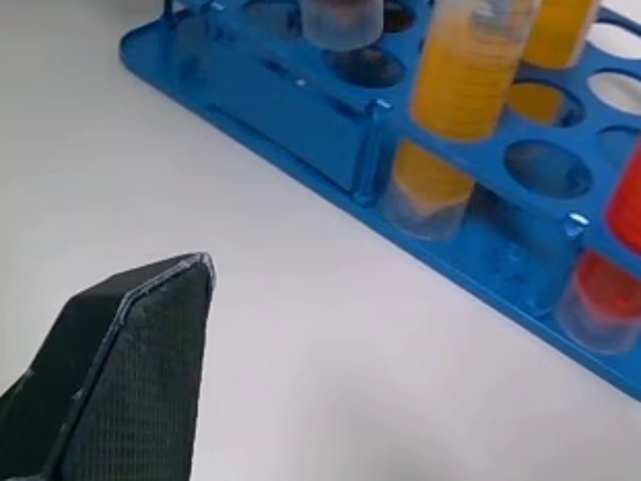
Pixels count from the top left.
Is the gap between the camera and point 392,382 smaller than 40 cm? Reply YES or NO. YES.
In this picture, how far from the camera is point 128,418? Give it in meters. 0.076
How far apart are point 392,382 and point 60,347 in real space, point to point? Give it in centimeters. 17.8
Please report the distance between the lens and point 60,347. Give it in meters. 0.074
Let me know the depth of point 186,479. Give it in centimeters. 9.2
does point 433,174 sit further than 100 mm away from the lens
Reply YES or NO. YES.
